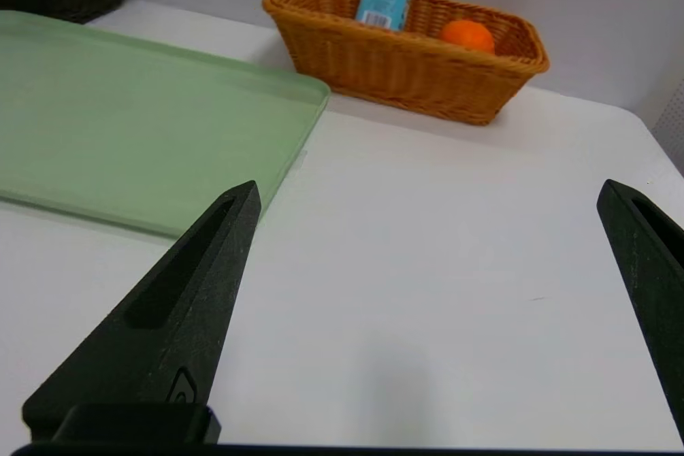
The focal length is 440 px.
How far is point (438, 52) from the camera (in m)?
0.42
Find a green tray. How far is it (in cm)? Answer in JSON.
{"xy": [111, 124], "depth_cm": 36.8}
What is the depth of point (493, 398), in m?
0.24
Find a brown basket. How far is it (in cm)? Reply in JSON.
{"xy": [405, 70], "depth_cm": 45.4}
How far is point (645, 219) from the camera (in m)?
0.11
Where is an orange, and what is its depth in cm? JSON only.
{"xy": [465, 33], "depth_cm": 49.1}
